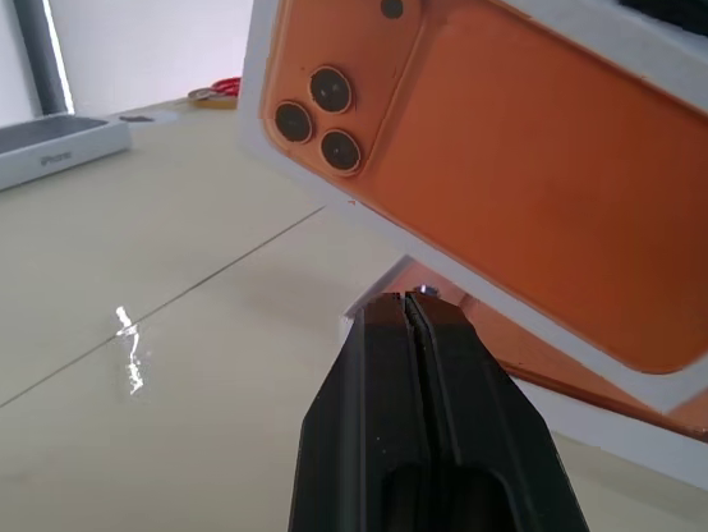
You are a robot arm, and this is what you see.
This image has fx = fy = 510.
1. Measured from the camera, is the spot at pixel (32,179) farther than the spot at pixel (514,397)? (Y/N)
Y.
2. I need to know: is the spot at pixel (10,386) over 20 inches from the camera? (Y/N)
N.
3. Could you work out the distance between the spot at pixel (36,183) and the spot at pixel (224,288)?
The real-world distance between the spot at pixel (36,183) and the spot at pixel (224,288) is approximately 10.8 inches.
